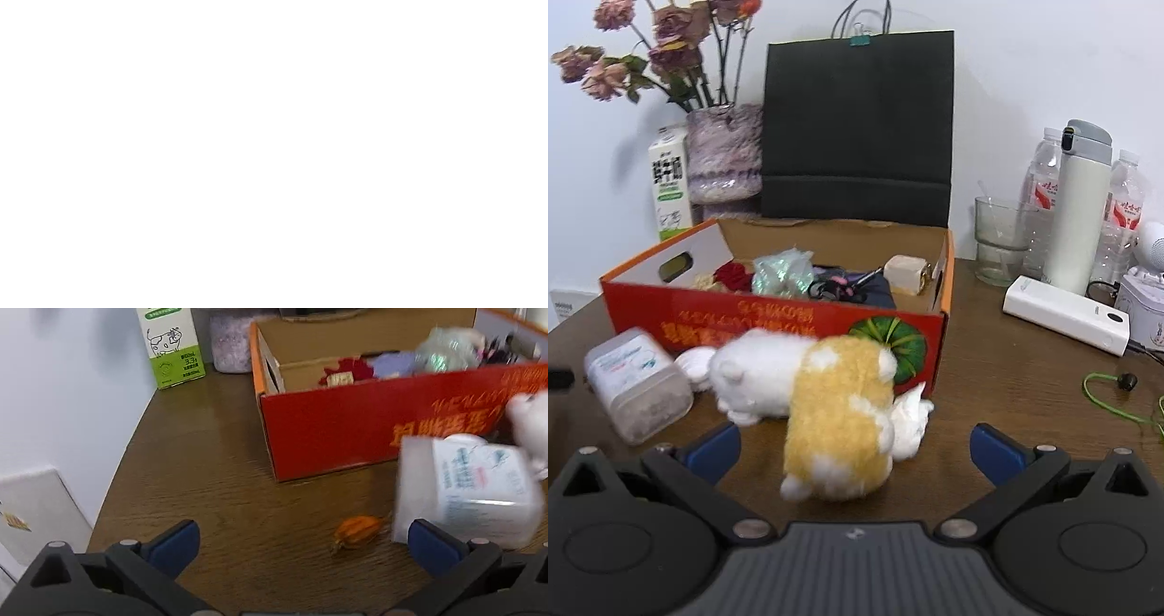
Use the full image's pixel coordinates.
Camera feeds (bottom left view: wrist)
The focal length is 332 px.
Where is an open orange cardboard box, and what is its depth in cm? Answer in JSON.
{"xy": [343, 427], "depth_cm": 22.1}
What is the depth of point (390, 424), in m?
0.23
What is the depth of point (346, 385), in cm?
20.4
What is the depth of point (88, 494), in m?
0.64
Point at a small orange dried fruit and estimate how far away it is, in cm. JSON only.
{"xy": [356, 532], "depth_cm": 18.1}
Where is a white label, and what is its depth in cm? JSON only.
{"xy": [463, 490], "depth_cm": 15.4}
